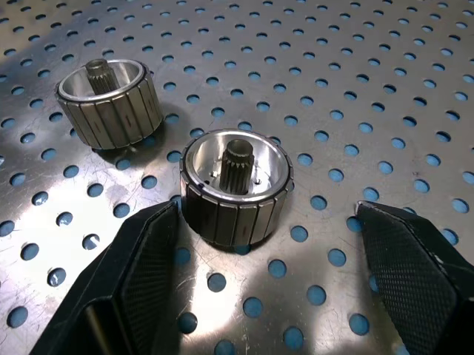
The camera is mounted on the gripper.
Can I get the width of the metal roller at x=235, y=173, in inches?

Looks like 1.3 in.

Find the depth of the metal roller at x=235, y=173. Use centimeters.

Approximately 8.7 cm.

